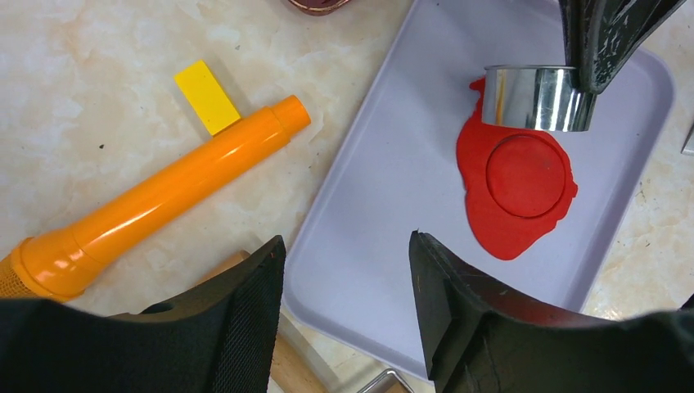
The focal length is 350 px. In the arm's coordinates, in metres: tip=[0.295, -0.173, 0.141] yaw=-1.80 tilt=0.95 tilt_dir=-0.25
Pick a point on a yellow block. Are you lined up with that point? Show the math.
Yellow block: at (210, 102)
Where the gripper would land if lowered straight down: (347, 234)
Error right in the picture ~ -0.097 m
Error up in the picture ~ 0.091 m
Picture right, in the arm's axes = (cos(yaw), sin(yaw)) = (cos(-1.80), sin(-1.80)) = (-0.227, -0.974)
Picture up, in the arm's axes = (-sin(yaw), cos(yaw)) = (0.974, -0.227)
Move = error right * picture right + error up * picture up = -0.097 * (-0.227, -0.974) + 0.091 * (0.974, -0.227) = (0.111, 0.074) m
New position = tip + move = (0.295, -0.173) + (0.111, 0.074) = (0.406, -0.099) m
Length of the move = sqrt(0.111**2 + 0.074**2) = 0.133 m
Lined up (within 0.02 m)? 0.133 >= 0.02, so no
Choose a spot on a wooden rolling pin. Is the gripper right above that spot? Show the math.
Wooden rolling pin: at (292, 376)
Where the gripper would land if lowered straight down: (347, 234)
Error right in the picture ~ -0.038 m
Error up in the picture ~ -0.098 m
Picture right, in the arm's axes = (cos(yaw), sin(yaw)) = (cos(-1.80), sin(-1.80)) = (-0.227, -0.974)
Picture up, in the arm's axes = (-sin(yaw), cos(yaw)) = (0.974, -0.227)
Move = error right * picture right + error up * picture up = -0.038 * (-0.227, -0.974) + (-0.098) * (0.974, -0.227) = (-0.087, 0.059) m
New position = tip + move = (0.295, -0.173) + (-0.087, 0.059) = (0.208, -0.114) m
Length of the move = sqrt((-0.087)**2 + 0.059**2) = 0.105 m
Lined up (within 0.02 m)? 0.105 >= 0.02, so no
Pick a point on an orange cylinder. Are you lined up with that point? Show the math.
Orange cylinder: at (59, 259)
Where the gripper would land if lowered straight down: (347, 234)
Error right in the picture ~ -0.182 m
Error up in the picture ~ -0.017 m
Picture right, in the arm's axes = (cos(yaw), sin(yaw)) = (cos(-1.80), sin(-1.80)) = (-0.227, -0.974)
Picture up, in the arm's axes = (-sin(yaw), cos(yaw)) = (0.974, -0.227)
Move = error right * picture right + error up * picture up = -0.182 * (-0.227, -0.974) + (-0.017) * (0.974, -0.227) = (0.025, 0.181) m
New position = tip + move = (0.295, -0.173) + (0.025, 0.181) = (0.320, 0.008) m
Length of the move = sqrt(0.025**2 + 0.181**2) = 0.183 m
Lined up (within 0.02 m)? 0.183 >= 0.02, so no
